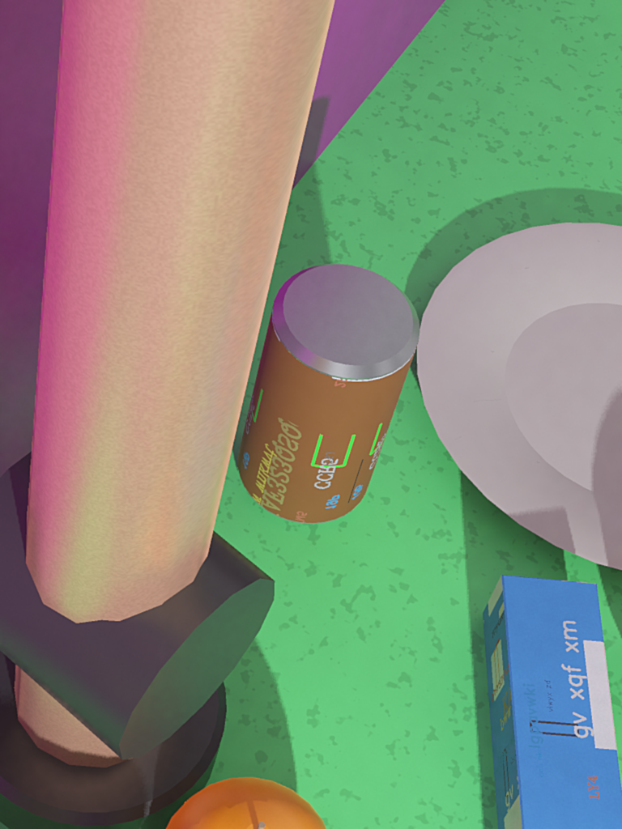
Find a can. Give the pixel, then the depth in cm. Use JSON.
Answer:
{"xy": [325, 391], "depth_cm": 72.8}

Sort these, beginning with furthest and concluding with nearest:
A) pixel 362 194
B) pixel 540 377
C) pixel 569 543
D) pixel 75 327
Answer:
pixel 362 194 → pixel 540 377 → pixel 569 543 → pixel 75 327

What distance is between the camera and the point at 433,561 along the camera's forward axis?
81.3cm

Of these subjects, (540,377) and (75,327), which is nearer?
(75,327)

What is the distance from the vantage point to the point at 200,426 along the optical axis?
508 millimetres

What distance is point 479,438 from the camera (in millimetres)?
848

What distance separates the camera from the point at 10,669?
702 millimetres

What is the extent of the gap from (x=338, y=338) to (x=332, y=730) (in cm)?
17.5

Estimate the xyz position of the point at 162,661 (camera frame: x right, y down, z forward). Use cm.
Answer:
(-5.1, 8.6, 58.2)

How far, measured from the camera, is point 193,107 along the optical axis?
39.9 cm

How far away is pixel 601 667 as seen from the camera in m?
0.75

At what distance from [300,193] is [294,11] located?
0.56m

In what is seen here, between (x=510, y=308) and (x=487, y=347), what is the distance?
0.107 ft

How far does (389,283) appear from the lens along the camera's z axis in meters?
0.75

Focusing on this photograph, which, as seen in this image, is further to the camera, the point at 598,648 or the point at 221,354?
the point at 598,648

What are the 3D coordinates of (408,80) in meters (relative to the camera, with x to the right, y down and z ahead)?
(0.059, -0.203, 1.023)

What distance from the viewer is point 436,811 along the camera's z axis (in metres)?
0.73

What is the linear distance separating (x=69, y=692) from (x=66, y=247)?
0.680 feet
